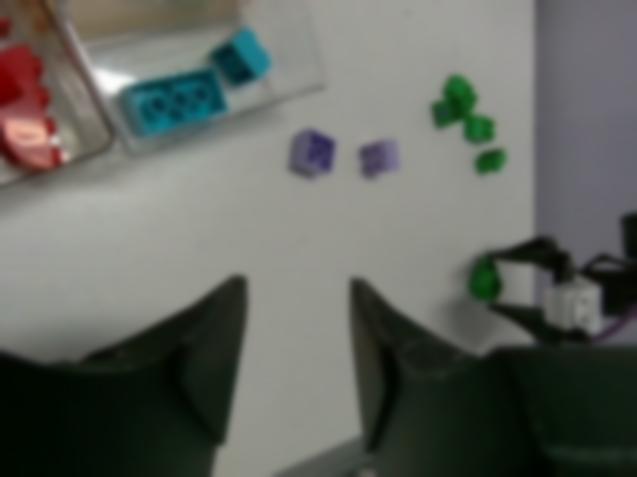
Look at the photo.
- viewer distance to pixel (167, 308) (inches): 11.1
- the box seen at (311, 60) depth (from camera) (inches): 11.6
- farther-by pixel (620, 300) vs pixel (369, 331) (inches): 13.3
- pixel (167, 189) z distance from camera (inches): 11.0
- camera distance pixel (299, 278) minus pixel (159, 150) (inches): 3.2
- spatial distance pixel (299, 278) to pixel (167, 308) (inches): 4.8
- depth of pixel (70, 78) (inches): 9.3
